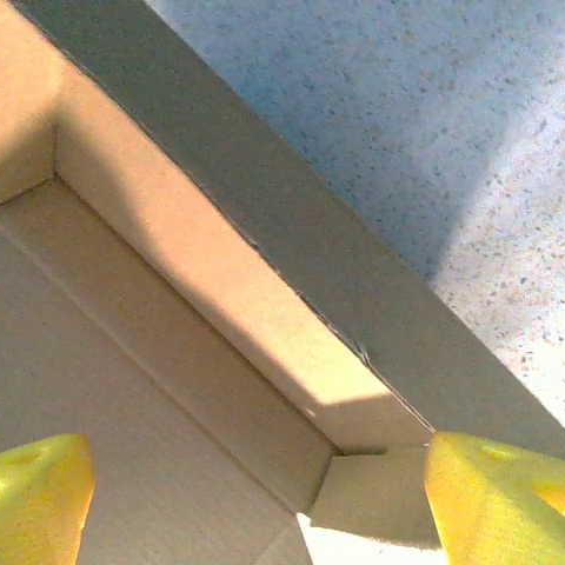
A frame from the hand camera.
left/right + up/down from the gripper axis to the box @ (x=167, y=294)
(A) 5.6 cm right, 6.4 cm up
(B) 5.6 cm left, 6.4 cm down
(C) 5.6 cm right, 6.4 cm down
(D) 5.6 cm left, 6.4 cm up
(B) 5.6 cm left, 6.4 cm down
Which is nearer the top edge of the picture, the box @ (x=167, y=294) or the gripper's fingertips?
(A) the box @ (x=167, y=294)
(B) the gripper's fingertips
(A) the box @ (x=167, y=294)
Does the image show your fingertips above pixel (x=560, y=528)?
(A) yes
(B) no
(A) yes
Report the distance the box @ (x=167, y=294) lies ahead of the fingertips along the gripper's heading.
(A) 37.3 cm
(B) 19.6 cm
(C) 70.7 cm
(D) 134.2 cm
(B) 19.6 cm
